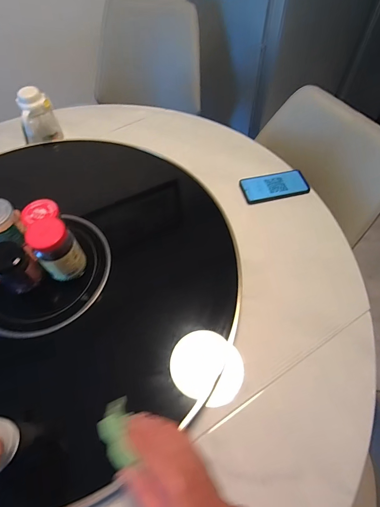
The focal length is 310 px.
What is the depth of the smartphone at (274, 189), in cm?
78.8
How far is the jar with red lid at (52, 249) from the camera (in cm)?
55.7
